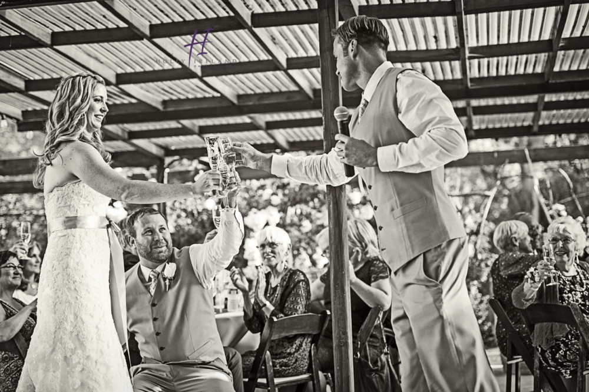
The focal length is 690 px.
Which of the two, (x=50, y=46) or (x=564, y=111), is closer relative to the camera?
(x=50, y=46)

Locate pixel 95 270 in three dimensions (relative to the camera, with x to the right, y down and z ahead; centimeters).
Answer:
(-84, 32, 293)

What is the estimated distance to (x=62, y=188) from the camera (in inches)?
118

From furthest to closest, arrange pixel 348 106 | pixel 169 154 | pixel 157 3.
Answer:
pixel 169 154
pixel 348 106
pixel 157 3

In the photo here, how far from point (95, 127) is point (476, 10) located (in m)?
4.31

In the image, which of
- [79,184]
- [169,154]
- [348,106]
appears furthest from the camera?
[169,154]

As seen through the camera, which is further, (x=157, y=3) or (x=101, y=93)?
(x=157, y=3)

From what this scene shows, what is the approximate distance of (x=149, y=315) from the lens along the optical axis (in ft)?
12.8

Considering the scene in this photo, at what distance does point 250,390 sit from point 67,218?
216 cm

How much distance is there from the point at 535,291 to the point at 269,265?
2.11 metres

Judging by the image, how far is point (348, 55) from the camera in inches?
118

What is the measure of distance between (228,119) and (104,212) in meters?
7.80

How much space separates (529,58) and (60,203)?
6620 millimetres

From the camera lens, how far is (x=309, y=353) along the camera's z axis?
4.89 meters

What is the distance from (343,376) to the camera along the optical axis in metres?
4.77

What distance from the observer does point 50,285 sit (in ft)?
9.41

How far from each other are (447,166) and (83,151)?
9974 mm

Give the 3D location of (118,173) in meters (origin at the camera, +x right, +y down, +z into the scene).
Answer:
(-0.78, -0.10, 3.08)

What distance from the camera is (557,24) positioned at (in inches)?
268

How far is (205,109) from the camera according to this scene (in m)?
9.32

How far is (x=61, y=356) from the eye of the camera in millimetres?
2773

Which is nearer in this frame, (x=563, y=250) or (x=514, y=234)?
(x=563, y=250)

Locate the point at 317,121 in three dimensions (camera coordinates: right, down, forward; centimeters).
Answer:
(35, -111, 1032)
